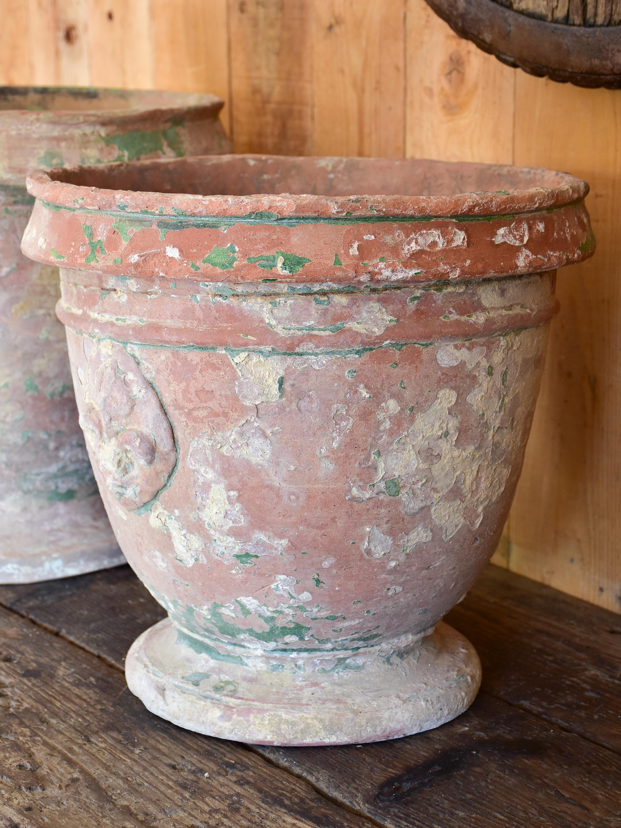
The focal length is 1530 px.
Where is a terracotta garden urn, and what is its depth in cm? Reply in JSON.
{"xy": [308, 417], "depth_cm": 135.5}
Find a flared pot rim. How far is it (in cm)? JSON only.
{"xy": [305, 203], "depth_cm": 129.2}
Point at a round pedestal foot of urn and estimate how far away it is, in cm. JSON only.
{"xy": [304, 688], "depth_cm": 149.3}
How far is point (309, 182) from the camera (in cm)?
172.3
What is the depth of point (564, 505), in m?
1.817
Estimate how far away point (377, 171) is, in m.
1.705
